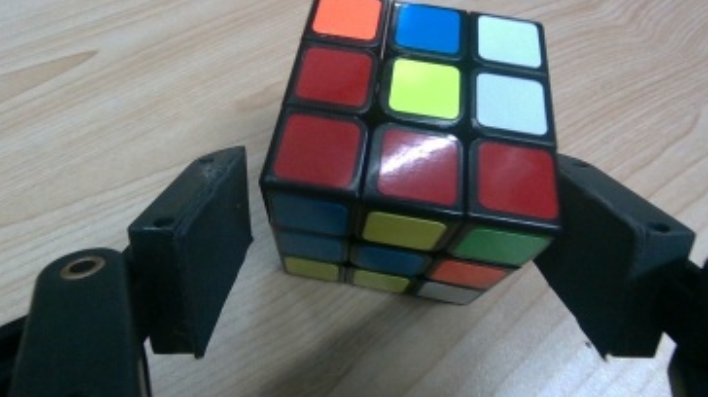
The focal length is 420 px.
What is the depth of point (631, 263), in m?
0.067
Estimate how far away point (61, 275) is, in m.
0.063
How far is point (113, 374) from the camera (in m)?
0.048
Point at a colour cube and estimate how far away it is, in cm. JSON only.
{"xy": [409, 176], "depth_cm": 7.4}
